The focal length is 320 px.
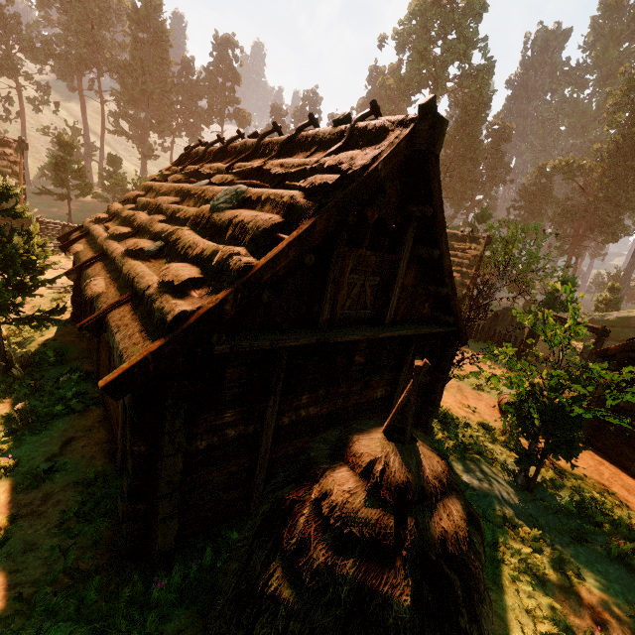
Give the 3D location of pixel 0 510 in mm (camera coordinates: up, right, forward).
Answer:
(-3295, -5413, 5422)

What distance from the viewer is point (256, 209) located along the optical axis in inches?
229

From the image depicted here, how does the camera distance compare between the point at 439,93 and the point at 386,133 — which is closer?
the point at 386,133

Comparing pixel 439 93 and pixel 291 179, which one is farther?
pixel 439 93

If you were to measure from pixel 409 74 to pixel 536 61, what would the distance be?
48049 millimetres

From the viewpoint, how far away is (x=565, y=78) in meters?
71.2

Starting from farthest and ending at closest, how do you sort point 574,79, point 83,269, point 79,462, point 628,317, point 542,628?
point 574,79
point 628,317
point 83,269
point 79,462
point 542,628

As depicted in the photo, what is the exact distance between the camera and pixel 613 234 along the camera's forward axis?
143ft

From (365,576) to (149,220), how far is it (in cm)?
877

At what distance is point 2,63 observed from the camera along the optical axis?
38500 millimetres

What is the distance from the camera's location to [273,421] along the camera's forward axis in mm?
5785

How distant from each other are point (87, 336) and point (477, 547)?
6.12 meters

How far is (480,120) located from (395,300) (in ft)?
198

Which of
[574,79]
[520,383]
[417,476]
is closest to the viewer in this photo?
[417,476]

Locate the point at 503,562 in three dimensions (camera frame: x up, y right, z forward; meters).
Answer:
(-4.90, 3.72, 6.36)

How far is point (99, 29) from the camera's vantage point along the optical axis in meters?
49.4

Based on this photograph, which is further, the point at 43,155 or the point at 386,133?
the point at 43,155

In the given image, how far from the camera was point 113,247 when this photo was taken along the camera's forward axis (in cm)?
785

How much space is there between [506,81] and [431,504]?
106m

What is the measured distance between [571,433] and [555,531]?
2.51 m

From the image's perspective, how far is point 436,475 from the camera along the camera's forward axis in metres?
3.18

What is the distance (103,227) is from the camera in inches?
419

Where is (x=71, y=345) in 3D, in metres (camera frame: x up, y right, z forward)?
(-1.02, -8.85, 11.44)
